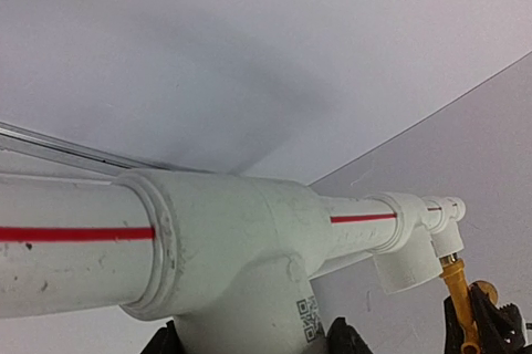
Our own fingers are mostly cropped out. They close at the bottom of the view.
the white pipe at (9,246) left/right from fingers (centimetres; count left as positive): 4.1
